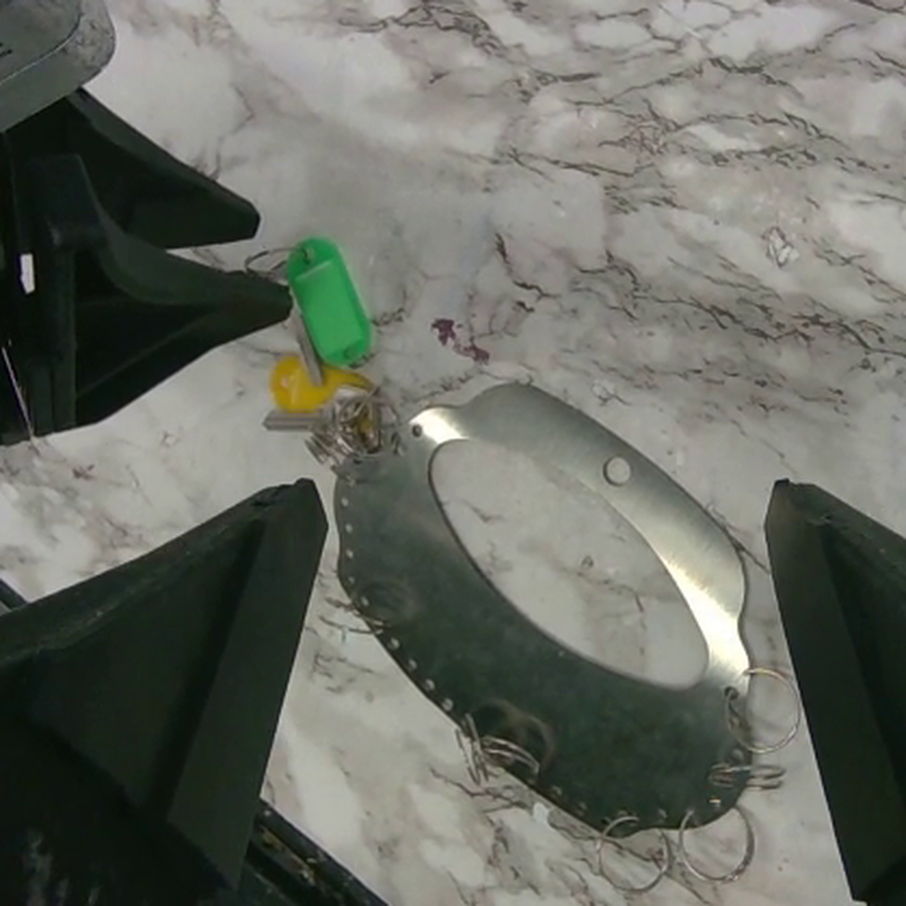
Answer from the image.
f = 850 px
Q: The green key located at (331, 310), left or right of the fingertips, and how much?
A: Should be 7.9 cm left.
Q: Would the gripper still be short of the green key located at (331, 310) after advancing 30 cm in the direction it points? (yes/no)
A: no
Q: How far ahead, along the approach direction, is the yellow key located at (297, 392) from the gripper fingers?
A: 12.5 cm more.
Q: How far to go forward till I'm level with the perforated plate located at (630, 744)?
A: The perforated plate located at (630, 744): 0.8 cm.
Q: quick check: the yellow key located at (297, 392) left or right of the tool tip
A: Left, as far as I can tell.
Q: Please say whether the perforated plate located at (630, 744) lies to the right of the robot's hand. (yes/no)
A: yes
